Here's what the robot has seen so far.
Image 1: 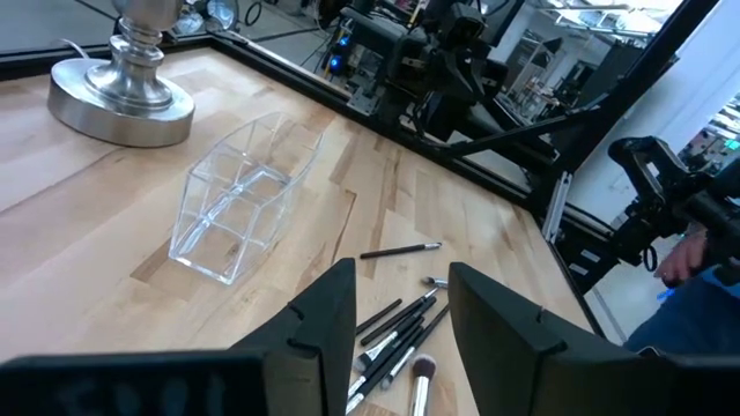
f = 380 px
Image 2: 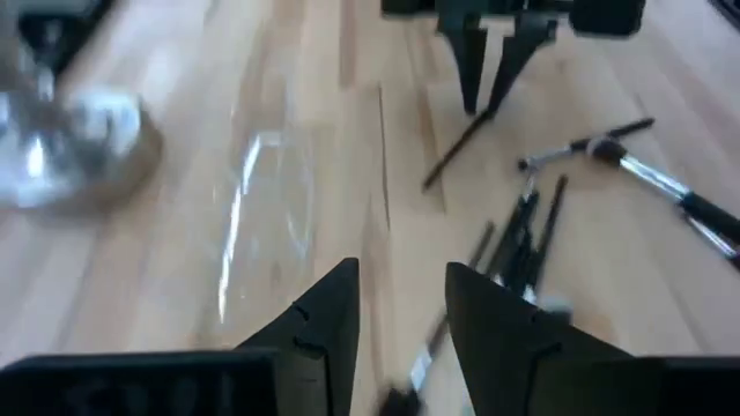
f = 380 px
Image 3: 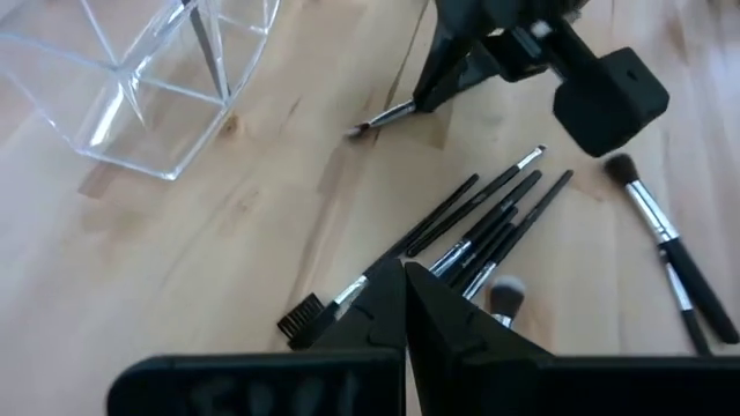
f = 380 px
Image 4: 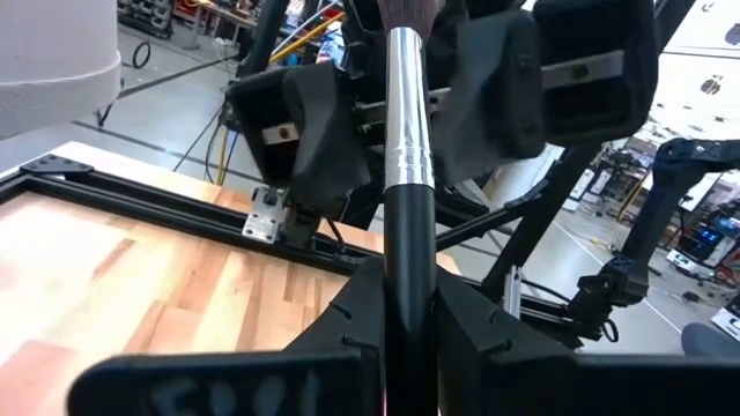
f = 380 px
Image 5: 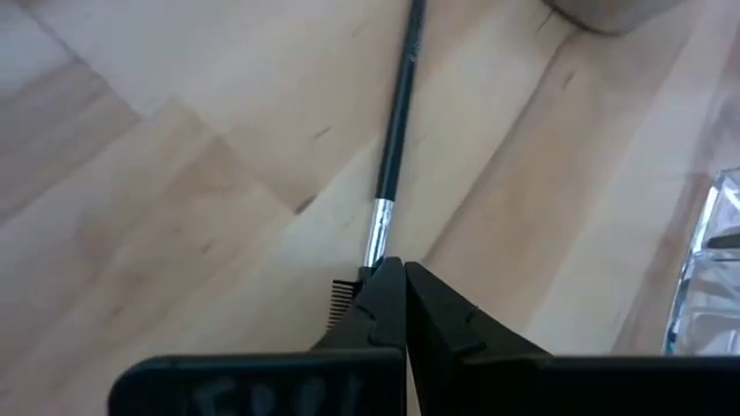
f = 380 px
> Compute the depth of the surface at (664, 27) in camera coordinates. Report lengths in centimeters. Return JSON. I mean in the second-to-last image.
{"estimate_cm": 49}
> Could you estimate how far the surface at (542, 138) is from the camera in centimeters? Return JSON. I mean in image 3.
{"estimate_cm": 28}
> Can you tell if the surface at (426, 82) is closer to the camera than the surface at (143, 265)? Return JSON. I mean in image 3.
{"estimate": false}
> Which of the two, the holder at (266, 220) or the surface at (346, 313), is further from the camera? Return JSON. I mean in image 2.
{"estimate": "holder at (266, 220)"}
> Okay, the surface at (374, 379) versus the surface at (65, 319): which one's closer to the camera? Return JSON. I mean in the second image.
{"estimate": "surface at (374, 379)"}
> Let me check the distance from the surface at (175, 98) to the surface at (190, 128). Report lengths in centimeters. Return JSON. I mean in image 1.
{"estimate_cm": 4}
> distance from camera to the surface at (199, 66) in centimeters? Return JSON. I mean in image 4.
{"estimate_cm": 458}
